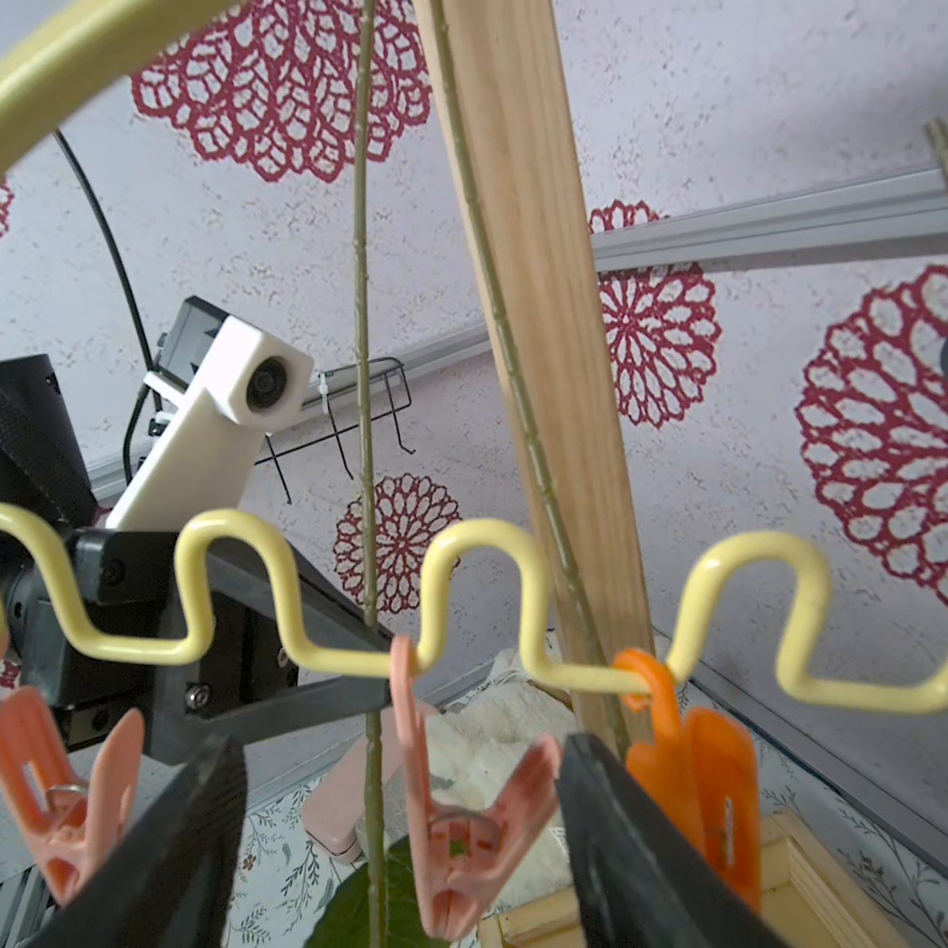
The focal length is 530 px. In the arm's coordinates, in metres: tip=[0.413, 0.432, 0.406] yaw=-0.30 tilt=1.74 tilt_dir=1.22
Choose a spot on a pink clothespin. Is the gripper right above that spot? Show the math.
Pink clothespin: at (457, 829)
Going straight down, the gripper lands at: (405, 766)
Offset right in the image ≈ 0.003 m
Offset up in the image ≈ 0.014 m, after correcting for the viewing angle (in raw pixels, the point is below the landing spot)
Image right, in the arm's axes = (cos(yaw), sin(yaw)) = (cos(-0.30), sin(-0.30)) = (0.955, -0.296)
Image up, in the arm's axes = (-sin(yaw), cos(yaw)) = (0.296, 0.955)
Move = offset right × image right + offset up × image up = 0.003 × (0.955, -0.296) + 0.014 × (0.296, 0.955) = (0.007, 0.012) m
New position = tip + move = (0.413, 0.432) + (0.007, 0.012) = (0.420, 0.444) m
Length of the move = √(0.007² + 0.012²) = 0.014 m
Lined up (within 0.02 m)? 0.014 < 0.02, so yes
